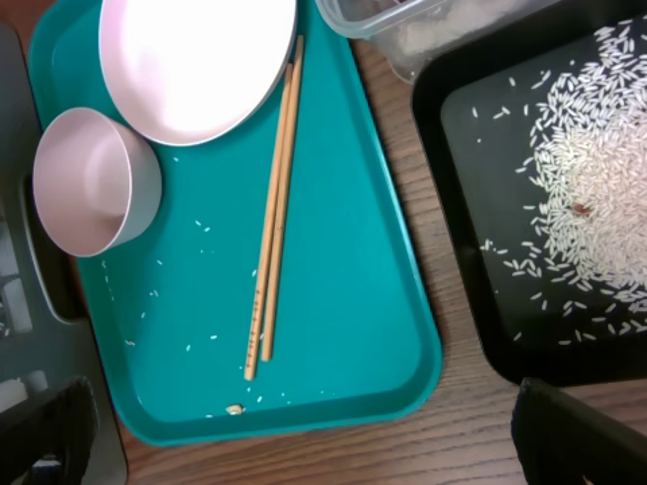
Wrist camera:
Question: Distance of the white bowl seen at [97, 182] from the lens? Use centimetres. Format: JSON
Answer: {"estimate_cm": 38.5}

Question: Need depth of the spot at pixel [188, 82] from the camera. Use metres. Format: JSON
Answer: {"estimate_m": 0.349}

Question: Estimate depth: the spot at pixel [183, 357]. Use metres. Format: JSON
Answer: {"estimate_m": 0.373}

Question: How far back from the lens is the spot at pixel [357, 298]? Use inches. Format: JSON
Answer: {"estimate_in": 12.1}

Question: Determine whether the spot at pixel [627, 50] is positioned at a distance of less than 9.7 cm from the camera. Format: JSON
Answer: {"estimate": false}

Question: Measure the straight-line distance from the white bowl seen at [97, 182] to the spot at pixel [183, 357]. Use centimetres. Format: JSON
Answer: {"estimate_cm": 17.6}

